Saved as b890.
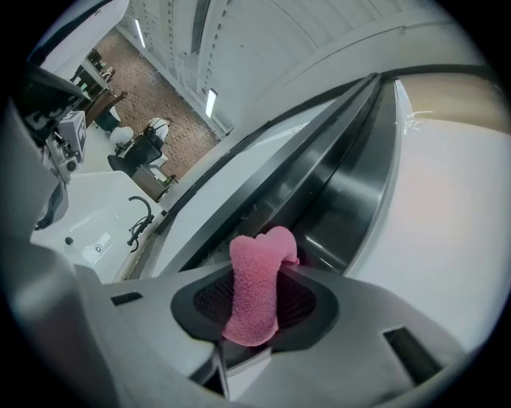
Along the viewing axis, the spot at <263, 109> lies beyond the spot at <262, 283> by 156.2 centimeters.
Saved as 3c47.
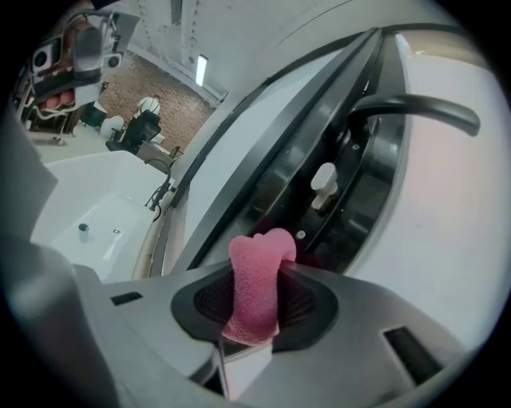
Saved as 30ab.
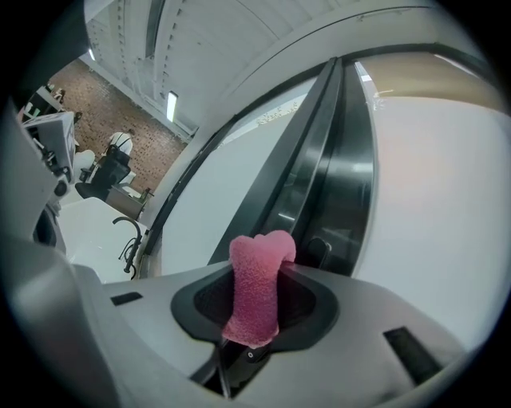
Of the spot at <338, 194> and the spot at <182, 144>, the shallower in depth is the spot at <338, 194>.
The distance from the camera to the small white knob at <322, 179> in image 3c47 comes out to 8.5 centimeters.
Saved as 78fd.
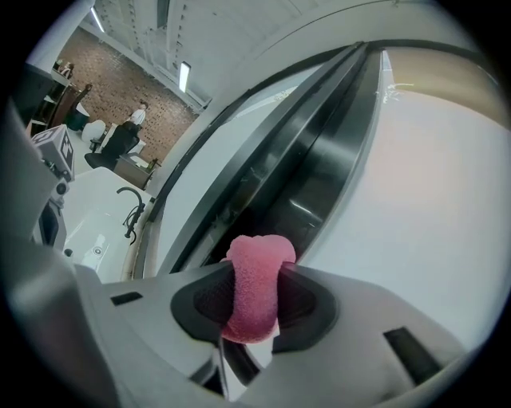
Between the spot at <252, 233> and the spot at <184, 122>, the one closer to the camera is the spot at <252, 233>.
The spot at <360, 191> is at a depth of 10.7 centimeters.
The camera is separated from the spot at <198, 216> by 17.7 centimeters.
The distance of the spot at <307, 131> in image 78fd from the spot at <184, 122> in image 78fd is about 381.1 centimeters.
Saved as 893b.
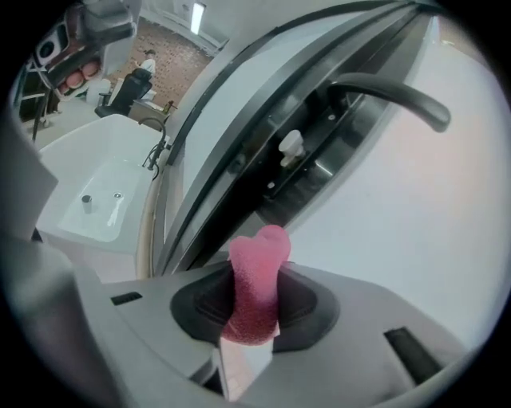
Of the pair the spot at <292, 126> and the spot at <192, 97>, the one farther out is the spot at <192, 97>.
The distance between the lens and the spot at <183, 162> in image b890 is 310.3 centimeters.
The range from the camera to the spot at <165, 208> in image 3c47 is 148.3 centimeters.
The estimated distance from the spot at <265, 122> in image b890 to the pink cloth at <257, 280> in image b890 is 223.2 centimeters.
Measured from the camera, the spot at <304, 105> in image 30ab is 25.7 centimeters away.
